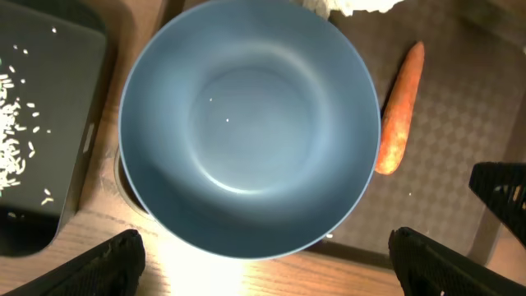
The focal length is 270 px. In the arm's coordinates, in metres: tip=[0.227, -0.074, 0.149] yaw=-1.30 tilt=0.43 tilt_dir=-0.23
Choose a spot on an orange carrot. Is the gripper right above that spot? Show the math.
Orange carrot: at (397, 114)
Going straight down, the gripper lands at: (227, 172)
Error right in the picture ≈ 0.158 m
Error up in the picture ≈ 0.055 m
Picture right, in the arm's axes = (cos(yaw), sin(yaw)) = (cos(-1.30), sin(-1.30)) = (0.267, -0.964)
Picture up, in the arm's axes = (-sin(yaw), cos(yaw)) = (0.964, 0.267)
Move = error right × picture right + error up × picture up = 0.158 × (0.267, -0.964) + 0.055 × (0.964, 0.267) = (0.095, -0.138) m
New position = tip + move = (0.227, -0.074) + (0.095, -0.138) = (0.322, -0.212) m
Length of the move = √(0.095² + (-0.138)²) = 0.168 m
Lined up (within 0.02 m)? 0.168 ≥ 0.02, so no
